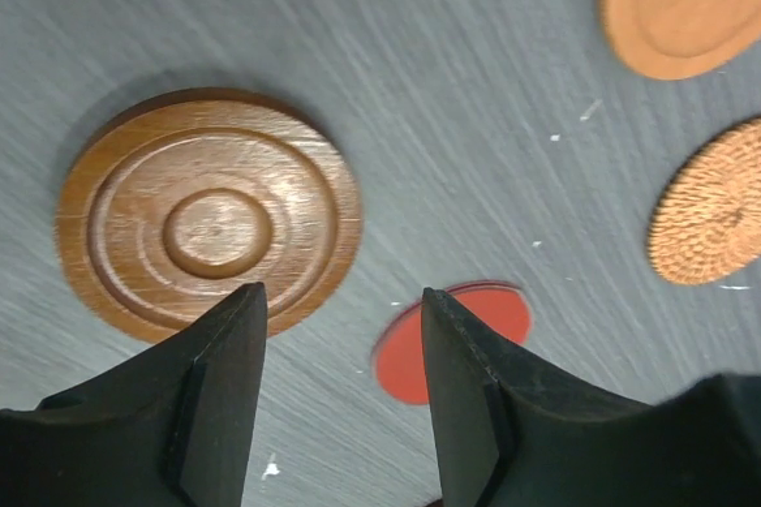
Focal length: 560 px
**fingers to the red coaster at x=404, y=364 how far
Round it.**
15cm

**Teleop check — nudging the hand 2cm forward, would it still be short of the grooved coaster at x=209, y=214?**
yes

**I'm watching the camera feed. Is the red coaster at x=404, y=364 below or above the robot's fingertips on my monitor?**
below

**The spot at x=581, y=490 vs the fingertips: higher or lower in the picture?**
lower

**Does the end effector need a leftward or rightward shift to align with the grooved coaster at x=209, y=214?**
left

